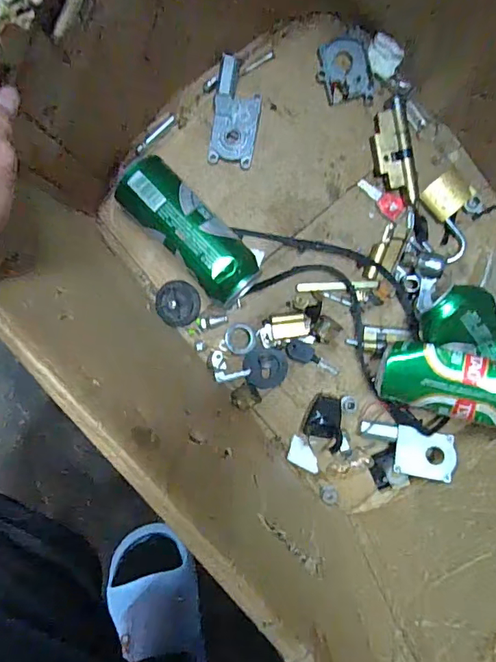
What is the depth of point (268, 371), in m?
0.537
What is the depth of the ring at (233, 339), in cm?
53.3
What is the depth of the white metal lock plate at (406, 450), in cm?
51.4
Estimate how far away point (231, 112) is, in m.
0.497
